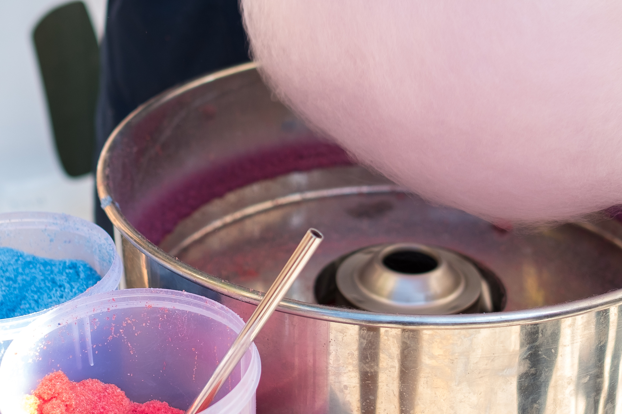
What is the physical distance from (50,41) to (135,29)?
727 mm

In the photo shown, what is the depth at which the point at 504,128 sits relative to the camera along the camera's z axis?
64 centimetres

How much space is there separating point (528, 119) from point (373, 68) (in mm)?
118

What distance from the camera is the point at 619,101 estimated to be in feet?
2.05

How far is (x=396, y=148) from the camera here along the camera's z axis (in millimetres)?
703

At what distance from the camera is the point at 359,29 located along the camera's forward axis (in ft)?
2.18

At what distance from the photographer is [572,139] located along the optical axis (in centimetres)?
64

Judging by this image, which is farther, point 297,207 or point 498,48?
point 297,207

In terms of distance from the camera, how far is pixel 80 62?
187cm

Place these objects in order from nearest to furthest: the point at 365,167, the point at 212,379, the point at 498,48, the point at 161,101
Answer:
the point at 212,379, the point at 498,48, the point at 161,101, the point at 365,167

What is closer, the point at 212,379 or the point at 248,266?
the point at 212,379

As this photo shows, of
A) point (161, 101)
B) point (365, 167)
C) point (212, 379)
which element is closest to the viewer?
point (212, 379)

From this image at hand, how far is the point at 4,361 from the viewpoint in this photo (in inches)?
20.2

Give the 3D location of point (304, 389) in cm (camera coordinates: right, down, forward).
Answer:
(0, 12, 57)

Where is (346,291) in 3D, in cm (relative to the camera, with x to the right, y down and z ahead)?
(3, 7, 76)

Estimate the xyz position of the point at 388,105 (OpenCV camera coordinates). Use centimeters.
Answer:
(6, -8, 68)

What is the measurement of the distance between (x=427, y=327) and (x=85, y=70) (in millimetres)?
1510

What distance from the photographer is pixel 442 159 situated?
2.26 ft

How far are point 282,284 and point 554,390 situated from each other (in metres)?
0.19

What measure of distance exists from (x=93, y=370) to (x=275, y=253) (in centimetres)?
36

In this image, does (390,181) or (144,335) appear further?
(390,181)

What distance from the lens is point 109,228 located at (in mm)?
1068

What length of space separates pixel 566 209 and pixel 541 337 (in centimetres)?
21
